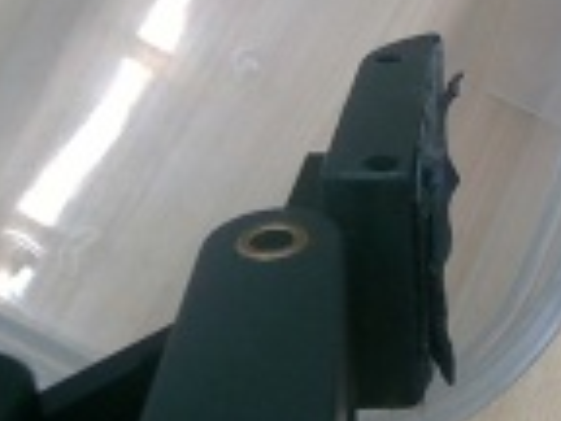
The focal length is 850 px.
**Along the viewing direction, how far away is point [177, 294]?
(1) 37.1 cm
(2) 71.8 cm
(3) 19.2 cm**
(3) 19.2 cm

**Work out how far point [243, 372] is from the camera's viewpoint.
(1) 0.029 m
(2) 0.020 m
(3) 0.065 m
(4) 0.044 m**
(3) 0.065 m

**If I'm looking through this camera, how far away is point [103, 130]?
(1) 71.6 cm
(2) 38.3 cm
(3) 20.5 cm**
(3) 20.5 cm

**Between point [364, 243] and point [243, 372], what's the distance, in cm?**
2.3 cm

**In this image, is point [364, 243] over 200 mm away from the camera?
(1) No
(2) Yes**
(1) No

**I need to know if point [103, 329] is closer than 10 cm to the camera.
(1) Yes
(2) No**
(2) No

